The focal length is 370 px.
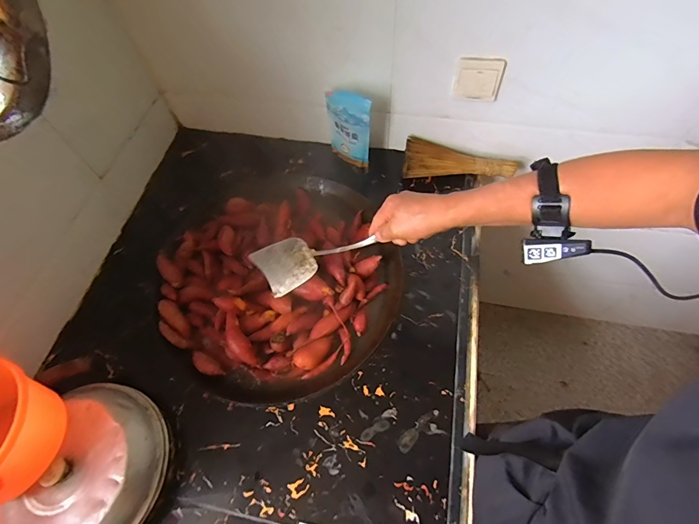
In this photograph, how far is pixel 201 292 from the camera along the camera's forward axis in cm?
76.6

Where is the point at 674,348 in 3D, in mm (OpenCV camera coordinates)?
(1223, 325, 1389)

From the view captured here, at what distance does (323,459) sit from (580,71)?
2.693 feet

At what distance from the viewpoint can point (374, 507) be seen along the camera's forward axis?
0.560 m

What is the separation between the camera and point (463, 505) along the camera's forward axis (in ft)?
1.829

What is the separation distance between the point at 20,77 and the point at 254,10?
0.419 m

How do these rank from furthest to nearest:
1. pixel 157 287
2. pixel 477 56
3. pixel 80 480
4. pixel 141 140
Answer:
1. pixel 141 140
2. pixel 157 287
3. pixel 477 56
4. pixel 80 480

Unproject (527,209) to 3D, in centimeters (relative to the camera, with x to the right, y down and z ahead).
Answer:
(19.7, -5.8, 40.8)

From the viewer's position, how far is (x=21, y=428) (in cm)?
49.9

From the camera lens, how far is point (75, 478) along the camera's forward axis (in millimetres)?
541

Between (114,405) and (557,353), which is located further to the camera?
(557,353)

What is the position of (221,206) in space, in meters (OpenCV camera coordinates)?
(-0.305, -0.131, 0.882)

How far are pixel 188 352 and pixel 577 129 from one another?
90.1cm

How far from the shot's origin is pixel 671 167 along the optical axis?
33.3 centimetres

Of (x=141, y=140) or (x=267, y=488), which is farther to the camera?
(x=141, y=140)

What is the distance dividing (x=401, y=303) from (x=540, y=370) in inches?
36.96

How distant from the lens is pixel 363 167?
0.890 metres

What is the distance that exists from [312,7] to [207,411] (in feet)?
2.482

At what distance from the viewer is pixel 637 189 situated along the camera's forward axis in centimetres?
34.5

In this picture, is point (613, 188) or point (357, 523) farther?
point (357, 523)

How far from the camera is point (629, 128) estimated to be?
0.748m

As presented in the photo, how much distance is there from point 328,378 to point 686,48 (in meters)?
0.841

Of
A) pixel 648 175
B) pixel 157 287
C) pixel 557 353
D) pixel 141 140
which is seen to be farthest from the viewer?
pixel 557 353
